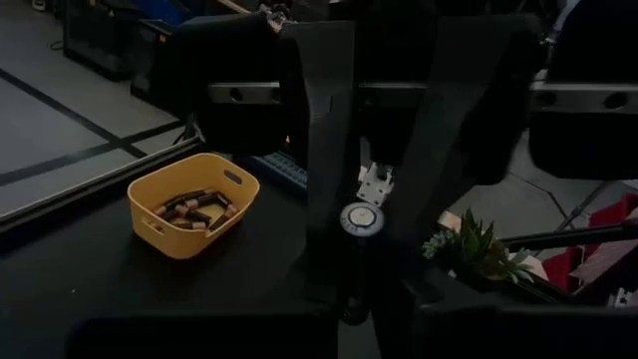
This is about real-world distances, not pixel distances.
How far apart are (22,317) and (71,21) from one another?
2912 mm

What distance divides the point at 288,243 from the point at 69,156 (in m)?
1.718

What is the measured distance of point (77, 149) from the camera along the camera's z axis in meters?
1.704

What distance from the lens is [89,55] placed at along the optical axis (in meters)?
2.405

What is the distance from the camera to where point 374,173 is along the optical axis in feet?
2.348

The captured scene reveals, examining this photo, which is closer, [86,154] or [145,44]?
[86,154]

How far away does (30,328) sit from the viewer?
267 millimetres

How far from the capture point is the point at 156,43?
2188 millimetres

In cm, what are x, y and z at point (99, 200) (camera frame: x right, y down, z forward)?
(-27.5, 2.3, 39.7)

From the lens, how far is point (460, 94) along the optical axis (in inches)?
3.71

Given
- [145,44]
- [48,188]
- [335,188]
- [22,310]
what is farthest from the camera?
[145,44]

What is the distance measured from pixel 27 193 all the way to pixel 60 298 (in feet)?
4.864

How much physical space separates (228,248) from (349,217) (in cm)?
36.2

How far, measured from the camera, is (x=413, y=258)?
7.7cm

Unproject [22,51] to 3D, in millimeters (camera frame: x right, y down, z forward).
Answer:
(-2103, -922, 2255)

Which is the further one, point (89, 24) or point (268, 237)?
point (89, 24)

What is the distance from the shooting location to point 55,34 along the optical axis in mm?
2632
